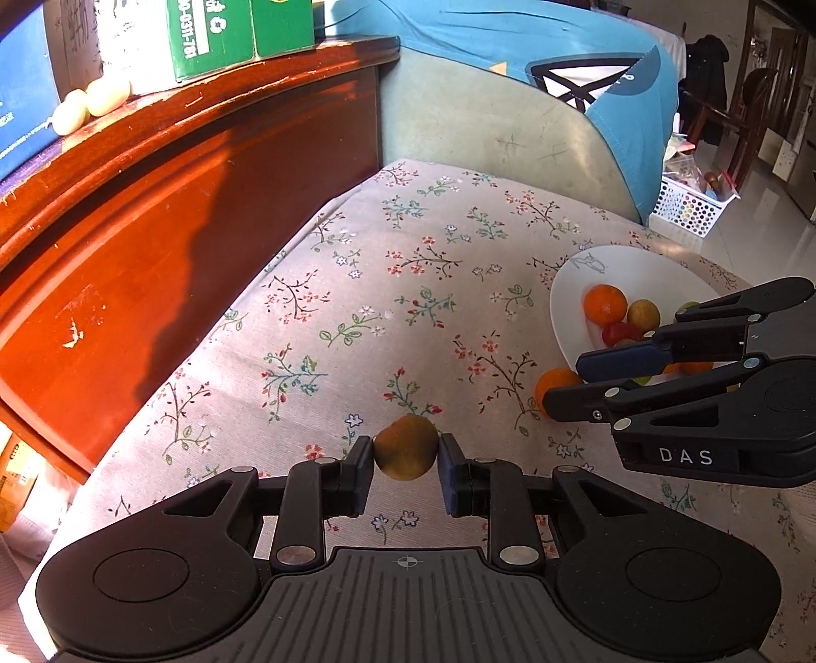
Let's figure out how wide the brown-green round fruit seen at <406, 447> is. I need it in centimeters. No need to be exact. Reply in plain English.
The brown-green round fruit seen at <406, 447> has a width of 3 centimeters.

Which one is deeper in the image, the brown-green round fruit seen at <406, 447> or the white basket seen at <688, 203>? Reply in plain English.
Given the white basket seen at <688, 203> and the brown-green round fruit seen at <406, 447>, the farther one from the lens is the white basket.

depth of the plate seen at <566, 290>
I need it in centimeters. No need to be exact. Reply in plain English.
The estimated depth of the plate seen at <566, 290> from the camera is 26 centimeters.

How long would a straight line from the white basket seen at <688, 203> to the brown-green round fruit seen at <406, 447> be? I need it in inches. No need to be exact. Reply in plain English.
A string stretched from the white basket seen at <688, 203> to the brown-green round fruit seen at <406, 447> would measure 51 inches.

